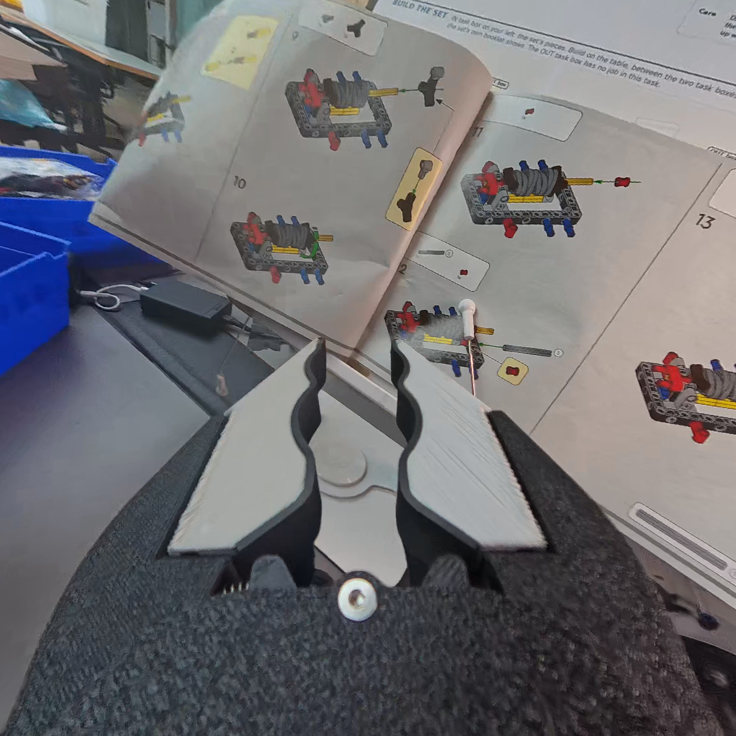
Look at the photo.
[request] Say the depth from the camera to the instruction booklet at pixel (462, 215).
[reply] About 21.9 cm from the camera.
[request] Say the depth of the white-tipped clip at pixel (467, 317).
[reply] About 21.0 cm from the camera.
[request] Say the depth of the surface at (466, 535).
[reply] About 6.4 cm from the camera.
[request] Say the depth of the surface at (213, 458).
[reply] About 7.9 cm from the camera.
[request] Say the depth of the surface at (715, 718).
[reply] About 26.4 cm from the camera.
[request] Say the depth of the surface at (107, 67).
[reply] About 244.4 cm from the camera.
